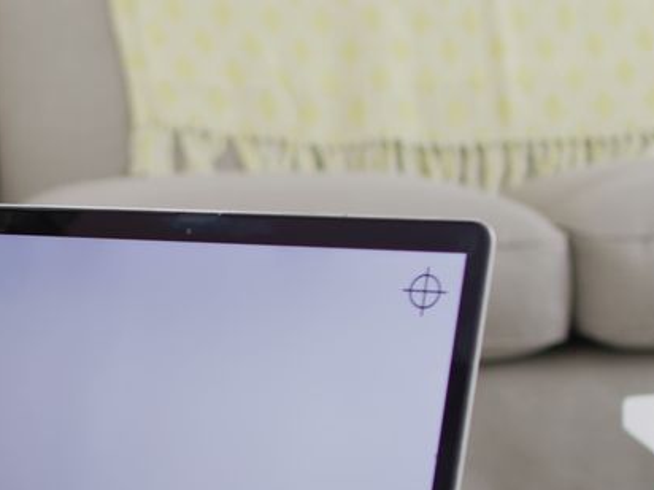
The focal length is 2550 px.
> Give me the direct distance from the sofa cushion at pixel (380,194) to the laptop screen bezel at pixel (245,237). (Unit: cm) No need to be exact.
155
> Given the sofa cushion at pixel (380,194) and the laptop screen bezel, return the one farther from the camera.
sofa cushion
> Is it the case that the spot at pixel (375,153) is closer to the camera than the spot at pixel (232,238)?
No.
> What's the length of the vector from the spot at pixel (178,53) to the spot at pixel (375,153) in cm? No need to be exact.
31
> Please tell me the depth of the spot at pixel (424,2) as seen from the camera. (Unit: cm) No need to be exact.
360
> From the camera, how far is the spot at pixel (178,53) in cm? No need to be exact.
362
